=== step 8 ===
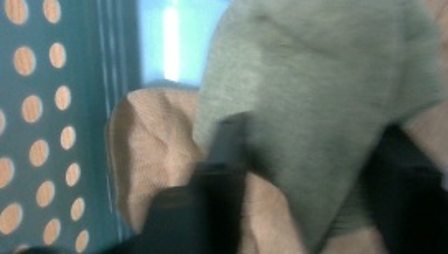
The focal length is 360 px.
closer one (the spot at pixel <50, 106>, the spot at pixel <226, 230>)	spot at pixel <226, 230>
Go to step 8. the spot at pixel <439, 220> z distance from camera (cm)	6.8
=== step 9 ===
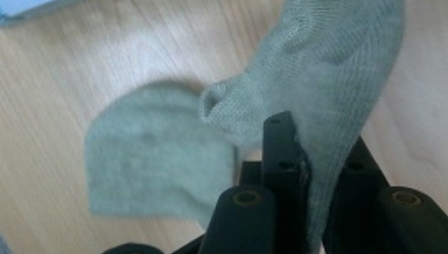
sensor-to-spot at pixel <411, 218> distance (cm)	6.2
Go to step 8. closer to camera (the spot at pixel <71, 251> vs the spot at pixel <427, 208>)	spot at pixel <427, 208>
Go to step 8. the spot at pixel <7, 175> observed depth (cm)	11.4
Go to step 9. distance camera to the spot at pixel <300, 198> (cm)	7.6
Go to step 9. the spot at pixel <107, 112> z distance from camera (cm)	18.9
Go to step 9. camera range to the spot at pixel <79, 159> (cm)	21.4
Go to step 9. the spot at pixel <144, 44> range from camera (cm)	19.3
